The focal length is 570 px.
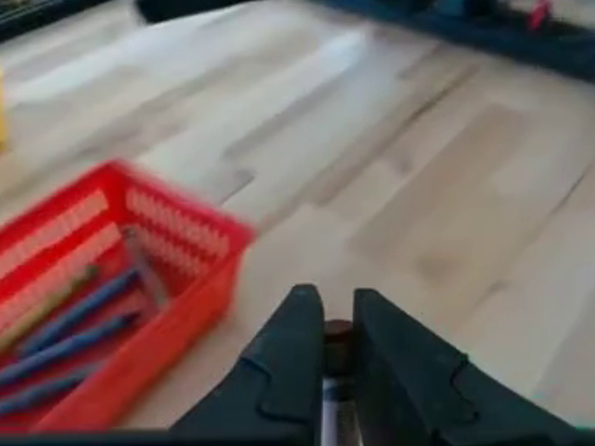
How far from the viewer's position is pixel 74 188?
317 mm

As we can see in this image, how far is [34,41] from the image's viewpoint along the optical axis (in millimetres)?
577

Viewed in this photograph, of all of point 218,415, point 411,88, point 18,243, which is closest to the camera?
point 218,415

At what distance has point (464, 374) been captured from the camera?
7.2 cm

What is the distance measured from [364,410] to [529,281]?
28.0 cm

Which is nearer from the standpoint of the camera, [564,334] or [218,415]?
[218,415]

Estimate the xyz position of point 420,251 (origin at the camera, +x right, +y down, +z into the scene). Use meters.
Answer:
(0.076, 0.018, 0.353)

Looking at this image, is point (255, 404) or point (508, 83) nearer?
point (255, 404)

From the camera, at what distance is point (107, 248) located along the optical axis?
34.7cm

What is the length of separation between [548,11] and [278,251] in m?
0.39

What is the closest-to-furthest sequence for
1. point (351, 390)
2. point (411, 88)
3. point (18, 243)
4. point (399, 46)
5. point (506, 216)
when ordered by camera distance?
1. point (351, 390)
2. point (18, 243)
3. point (506, 216)
4. point (411, 88)
5. point (399, 46)

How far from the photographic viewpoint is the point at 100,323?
30.7 centimetres

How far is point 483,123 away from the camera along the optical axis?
458 mm

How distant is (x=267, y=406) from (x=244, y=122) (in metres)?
0.41

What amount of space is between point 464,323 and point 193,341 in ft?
0.48

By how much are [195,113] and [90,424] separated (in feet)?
0.94

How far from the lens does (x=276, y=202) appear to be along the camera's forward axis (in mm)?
388

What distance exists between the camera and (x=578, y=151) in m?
0.43

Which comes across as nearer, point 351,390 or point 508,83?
point 351,390

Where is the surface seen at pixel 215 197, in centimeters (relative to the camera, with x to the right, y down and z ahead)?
(-5.7, -1.8, 39.3)

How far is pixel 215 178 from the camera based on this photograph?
40.8 cm

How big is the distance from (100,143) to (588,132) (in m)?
0.38

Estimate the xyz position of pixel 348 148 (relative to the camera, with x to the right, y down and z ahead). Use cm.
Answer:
(3.9, -5.7, 43.5)
